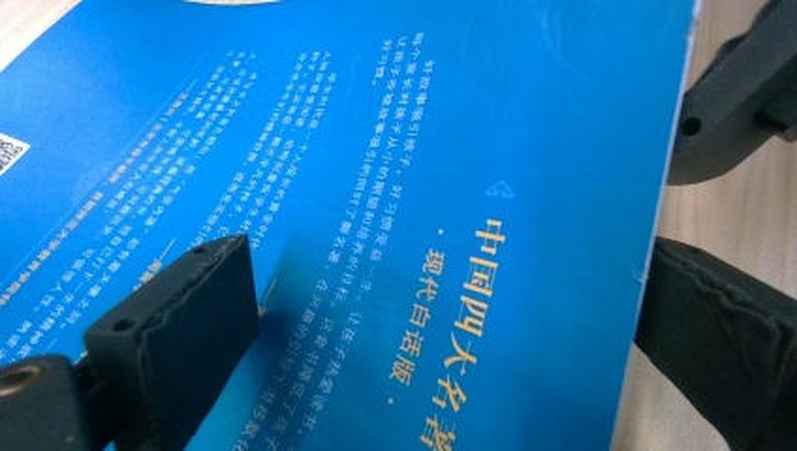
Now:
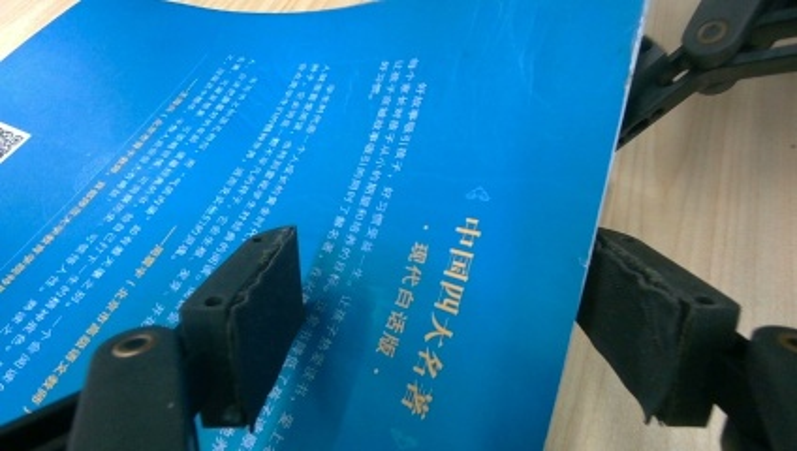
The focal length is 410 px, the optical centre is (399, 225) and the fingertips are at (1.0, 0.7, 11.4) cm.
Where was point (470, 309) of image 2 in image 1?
[496, 329]
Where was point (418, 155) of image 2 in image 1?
[428, 145]
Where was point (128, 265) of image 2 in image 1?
[125, 282]
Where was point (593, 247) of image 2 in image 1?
[650, 256]
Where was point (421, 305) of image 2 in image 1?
[440, 324]
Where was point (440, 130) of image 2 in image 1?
[452, 115]
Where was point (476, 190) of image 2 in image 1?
[497, 186]
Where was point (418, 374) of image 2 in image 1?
[438, 407]
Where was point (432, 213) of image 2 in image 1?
[447, 215]
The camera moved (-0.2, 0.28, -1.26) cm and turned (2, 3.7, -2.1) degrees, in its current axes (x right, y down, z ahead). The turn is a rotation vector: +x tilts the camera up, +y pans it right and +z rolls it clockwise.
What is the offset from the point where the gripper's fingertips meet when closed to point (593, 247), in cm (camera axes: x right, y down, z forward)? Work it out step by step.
In image 1: (650, 256)
Lens distortion: small, but the point shifts too little to triangulate reliably
Depth by eye ≈ 8.3 cm
Right of the camera = (x - centre x) * depth / focal length = (593 - 399) * 8.3 / 410 = 3.9 cm
Down from the camera = (y - centre y) * depth / focal length = (247 - 225) * 8.3 / 410 = 0.4 cm
Offset = (right, down, depth) - fingertips = (3.9, 0.4, 8.3) - (1.0, 0.7, 11.4) = (2.9, -0.3, -3.1) cm
Between the fingers? maybe
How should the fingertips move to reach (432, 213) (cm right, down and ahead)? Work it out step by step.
In image 1: (447, 215)
Lens distortion: small, but the point shifts too little to triangulate reliably
Depth by eye ≈ 10.4 cm
Right of the camera = (x - centre x) * depth / focal length = (432 - 399) * 10.4 / 410 = 0.8 cm
Down from the camera = (y - centre y) * depth / focal length = (213 - 225) * 10.4 / 410 = -0.3 cm
Offset = (right, down, depth) - fingertips = (0.8, -0.3, 10.4) - (1.0, 0.7, 11.4) = (-0.2, -1.0, -1.0) cm
Between the fingers? maybe
